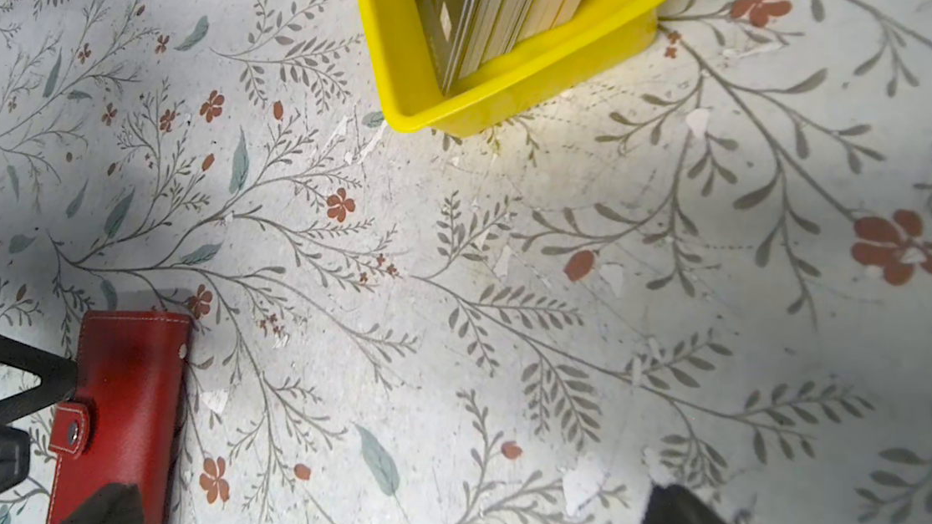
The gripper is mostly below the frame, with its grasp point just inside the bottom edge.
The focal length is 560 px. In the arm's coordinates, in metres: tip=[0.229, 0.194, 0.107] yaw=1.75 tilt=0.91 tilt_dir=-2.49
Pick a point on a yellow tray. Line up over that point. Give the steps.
Yellow tray: pixel (609, 30)
Going straight down, the gripper lands at: (558, 465)
Offset right in the image ≈ 0.035 m
Offset up in the image ≈ 0.109 m
Image right, in the arm's axes = (cos(yaw), sin(yaw)) = (cos(1.75), sin(1.75)) = (-0.178, 0.984)
Image up, in the arm's axes = (-sin(yaw), cos(yaw)) = (-0.984, -0.178)
Move = offset right * image right + offset up * image up = 0.035 * (-0.178, 0.984) + 0.109 * (-0.984, -0.178) = (-0.113, 0.015) m
Goal = tip + move = (0.229, 0.194) + (-0.113, 0.015) = (0.116, 0.209) m
Length of the move = sqrt((-0.113)^2 + 0.015^2) = 0.114 m
Lined up already (within 0.02 m)? 0.114 >= 0.02, so no
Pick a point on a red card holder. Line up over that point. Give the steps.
Red card holder: pixel (114, 430)
Going straight down, the gripper lands at: (558, 465)
Offset right in the image ≈ -0.188 m
Offset up in the image ≈ 0.004 m
Image right, in the arm's axes = (cos(yaw), sin(yaw)) = (cos(1.75), sin(1.75)) = (-0.178, 0.984)
Image up, in the arm's axes = (-sin(yaw), cos(yaw)) = (-0.984, -0.178)
Move = offset right * image right + offset up * image up = -0.188 * (-0.178, 0.984) + 0.004 * (-0.984, -0.178) = (0.030, -0.186) m
Goal = tip + move = (0.229, 0.194) + (0.030, -0.186) = (0.259, 0.008) m
Length of the move = sqrt(0.030^2 + (-0.186)^2) = 0.188 m
Lined up already (within 0.02 m)? 0.188 >= 0.02, so no
